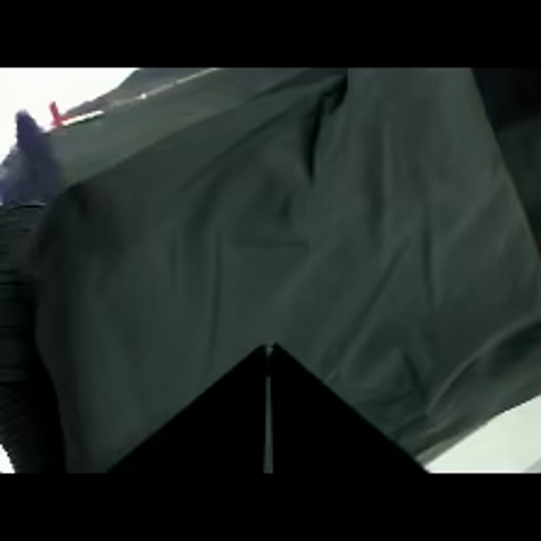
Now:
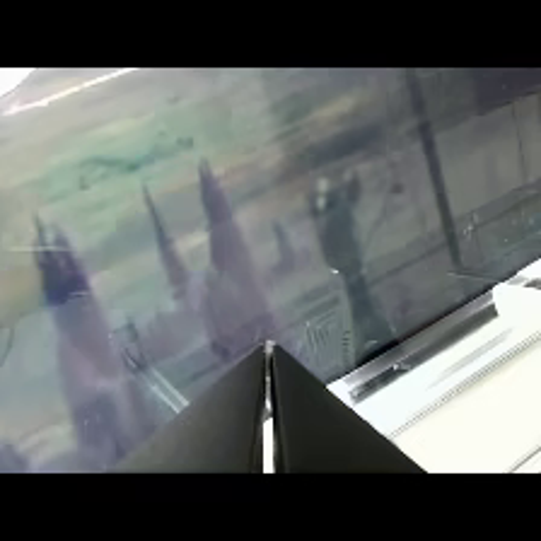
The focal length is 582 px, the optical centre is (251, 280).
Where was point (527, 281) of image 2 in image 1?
out of view
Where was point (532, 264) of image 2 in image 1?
out of view
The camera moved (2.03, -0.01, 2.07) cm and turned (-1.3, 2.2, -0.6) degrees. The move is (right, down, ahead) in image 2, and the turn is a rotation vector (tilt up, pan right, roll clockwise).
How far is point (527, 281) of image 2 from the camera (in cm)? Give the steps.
Match in image 1: out of view, so can't triangulate
Estimated depth ≈ 46.4 cm
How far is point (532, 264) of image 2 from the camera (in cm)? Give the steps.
Match in image 1: out of view, so can't triangulate
Estimated depth ≈ 46.6 cm
